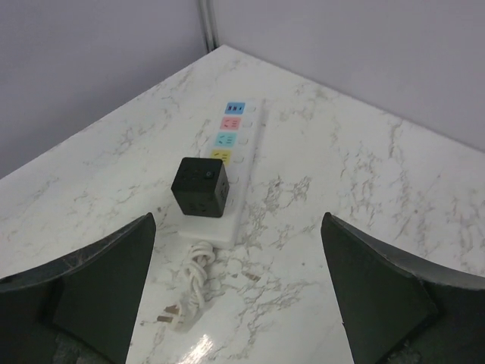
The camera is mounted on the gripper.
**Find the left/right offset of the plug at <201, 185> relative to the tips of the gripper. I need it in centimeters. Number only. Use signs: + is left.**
+4.8

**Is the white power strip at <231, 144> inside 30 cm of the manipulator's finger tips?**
no

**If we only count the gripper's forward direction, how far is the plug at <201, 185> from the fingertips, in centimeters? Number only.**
16.1

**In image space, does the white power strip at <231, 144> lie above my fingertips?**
yes

